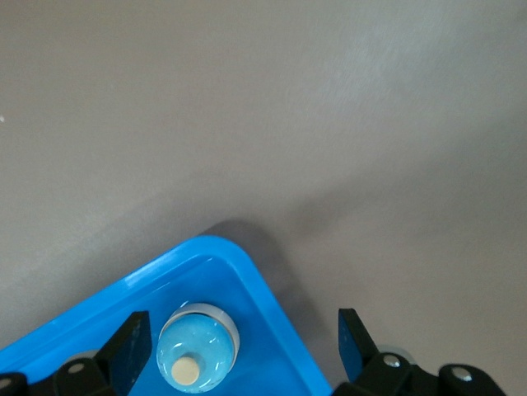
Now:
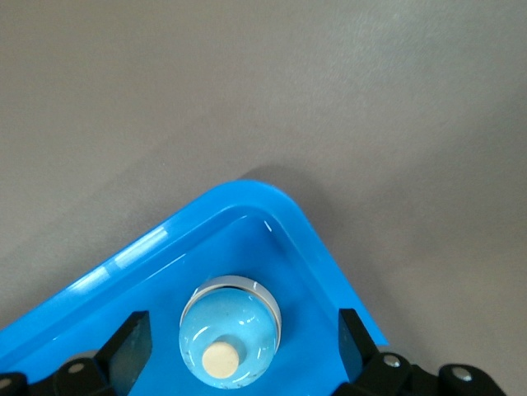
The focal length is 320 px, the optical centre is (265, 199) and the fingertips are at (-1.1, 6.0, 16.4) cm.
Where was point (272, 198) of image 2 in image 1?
[230, 251]
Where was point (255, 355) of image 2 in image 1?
[213, 368]
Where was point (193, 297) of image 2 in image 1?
[170, 319]
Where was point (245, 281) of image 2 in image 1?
[212, 309]
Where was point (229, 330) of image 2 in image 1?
[194, 348]
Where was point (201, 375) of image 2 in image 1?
[171, 382]
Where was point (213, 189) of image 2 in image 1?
[187, 241]
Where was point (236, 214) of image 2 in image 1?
[206, 257]
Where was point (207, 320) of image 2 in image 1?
[178, 338]
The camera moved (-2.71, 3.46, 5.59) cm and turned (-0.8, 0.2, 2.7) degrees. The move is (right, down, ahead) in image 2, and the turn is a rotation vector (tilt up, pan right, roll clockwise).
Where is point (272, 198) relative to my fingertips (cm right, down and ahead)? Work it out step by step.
Match in image 1: (230, 251)
Lens distortion: small
Without the rotation = (230, 251) rotated by (0.8, -0.2, -2.7) degrees = (231, 248)
Shift in y = 248 − 198 = 50 px
Pixels from centre = 248 − 199 = 49 px
Depth = (focal length × move down − pixels from centre × move ahead) / shift = (320 × 3.46 − 49 × 5.59) / 50 = (1107.2 − 273.91) / 50 = 833.29 / 50 = 16.7 cm
Right of the camera = (x − centre x) × depth / focal length = (272 − 265) × 16.7 / 320 = 0.4 cm
Down from the camera = (y − centre y) × depth / focal length = (198 − 199) × 16.7 / 320 = -0.1 cm
Offset = (right, down, depth) − fingertips = (0.4, -0.1, 16.7) − (-1.1, 6.0, 16.4) = (1.5, -6.1, 0.3) cm
Between the fingers? no
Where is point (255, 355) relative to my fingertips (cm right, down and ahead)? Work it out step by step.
Match in image 1: (213, 368)
Lens distortion: small
Without the rotation = (213, 368) rotated by (0.8, -0.2, -2.7) degrees = (220, 365)
Shift in x = 220 − 255 = -35 px
Pixels from centre = 220 − 265 = -45 px
Depth = (focal length × move right − pixels from centre × move ahead) / shift = (320 × (-2.71) − (-45) × 5.59) / (-35) = (-867.2 − (-251.55)) / (-35) = -615.65 / (-35) = 17.6 cm
Right of the camera = (x − centre x) × depth / focal length = (255 − 265) × 17.6 / 320 = -0.6 cm
Down from the camera = (y − centre y) × depth / focal length = (355 − 199) × 17.6 / 320 = 8.6 cm
Offset = (right, down, depth) − fingertips = (-0.6, 8.6, 17.6) − (-1.1, 6.0, 16.4) = (0.5, 2.6, 1.2) cm
Between the fingers? no
